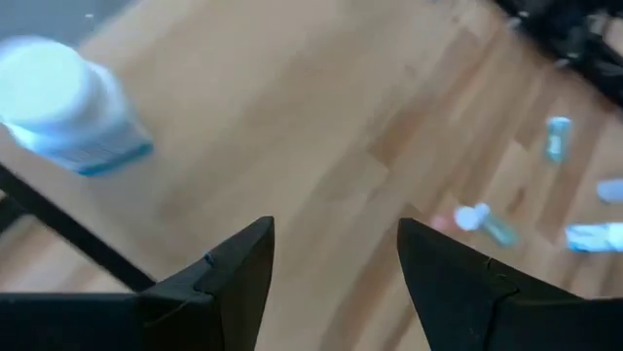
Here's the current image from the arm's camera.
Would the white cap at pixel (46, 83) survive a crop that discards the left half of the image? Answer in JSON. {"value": "no"}
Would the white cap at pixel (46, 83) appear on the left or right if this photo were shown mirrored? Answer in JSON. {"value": "right"}
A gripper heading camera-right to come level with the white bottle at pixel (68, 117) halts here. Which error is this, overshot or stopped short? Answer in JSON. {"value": "overshot"}
